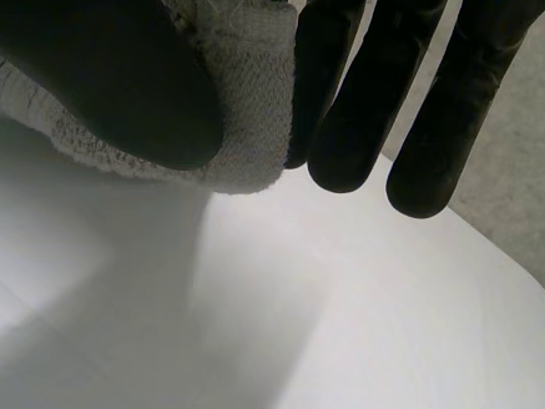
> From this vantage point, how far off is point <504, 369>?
39.1 cm
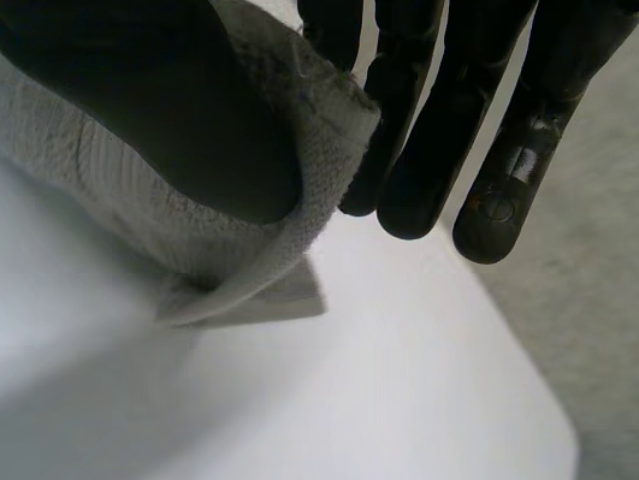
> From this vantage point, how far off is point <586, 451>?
67.2 cm
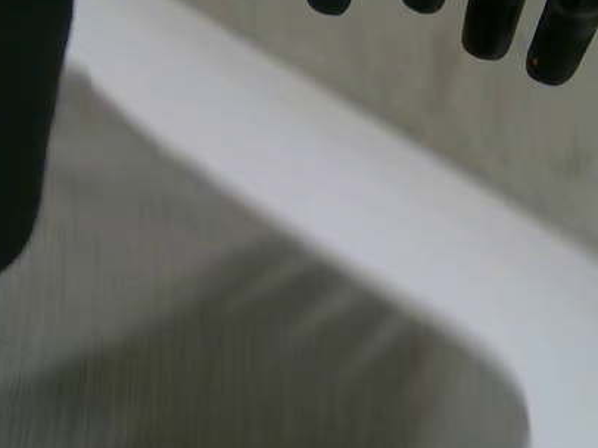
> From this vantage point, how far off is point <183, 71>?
63.3 cm
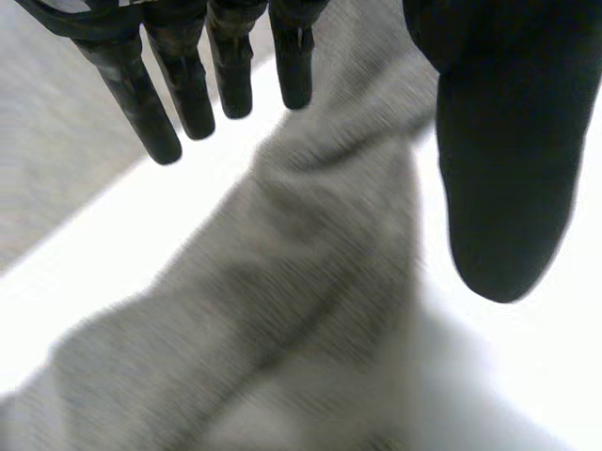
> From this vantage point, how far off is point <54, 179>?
64.1 cm
